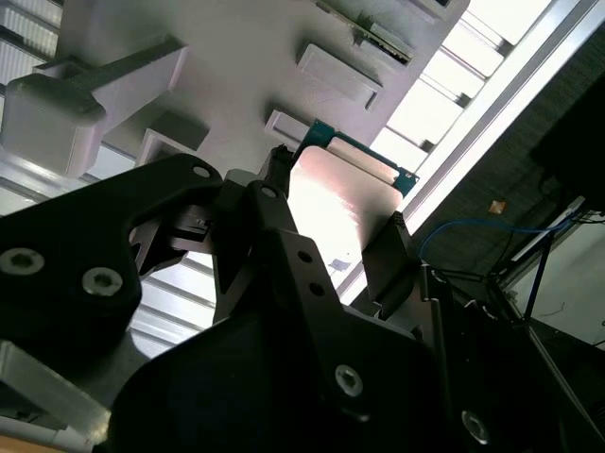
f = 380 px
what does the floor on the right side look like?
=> it's a dark grey floor that looks like carpet.
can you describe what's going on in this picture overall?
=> a black gripper with visible screws is reaching towards a shiny, pale flat piece next to a teal circuit board. behind it is a light grey panel with raised blocks, set on a slatted metal frame. a dark floor with a blue cable shows on the right.
Along the optical axis, what's the offset from the point located at <340, 198> to the spot at pixel <361, 118>, in centimetres? Number only.
=> 11.1
Find the depth of the spot at pixel <390, 154>. Give it in centimetres. Number only.
=> 28.1
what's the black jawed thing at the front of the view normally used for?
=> it's a gripper, used for grabbing and holding things so a robot can move them.
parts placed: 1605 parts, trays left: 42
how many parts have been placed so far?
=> 1605 parts have been placed.
Does the spot at pixel <377, 334> appear deeper in the image than the spot at pixel <561, 87>? Yes or no?
=> No
